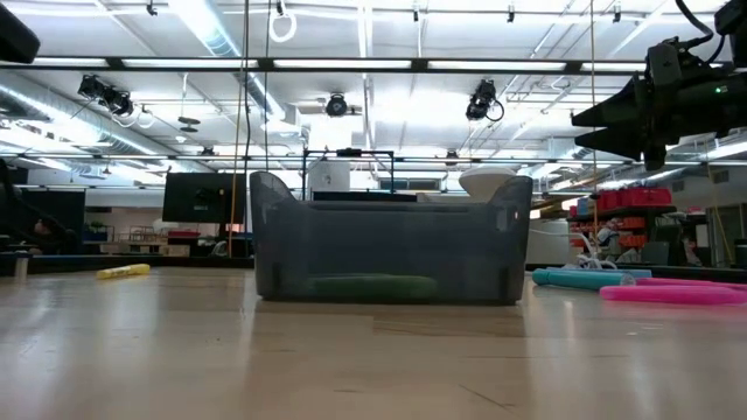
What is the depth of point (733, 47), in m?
0.40
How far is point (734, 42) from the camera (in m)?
0.40
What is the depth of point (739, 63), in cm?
40.9
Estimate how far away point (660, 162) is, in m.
0.47
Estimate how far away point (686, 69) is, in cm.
41.5
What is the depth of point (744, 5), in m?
0.39
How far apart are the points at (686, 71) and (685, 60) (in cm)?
1.3
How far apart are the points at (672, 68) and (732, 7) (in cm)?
12.9
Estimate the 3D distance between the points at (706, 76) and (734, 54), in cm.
3.5
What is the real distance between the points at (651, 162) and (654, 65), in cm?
15.4
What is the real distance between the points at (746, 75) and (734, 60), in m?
0.04
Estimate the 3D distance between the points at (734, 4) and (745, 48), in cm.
5.0
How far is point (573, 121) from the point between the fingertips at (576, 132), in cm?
2.8
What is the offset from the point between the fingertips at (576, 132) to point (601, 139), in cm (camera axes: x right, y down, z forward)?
3.5, 0.8, 0.4
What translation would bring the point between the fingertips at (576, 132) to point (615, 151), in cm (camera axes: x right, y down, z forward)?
4.7, 2.4, -0.5
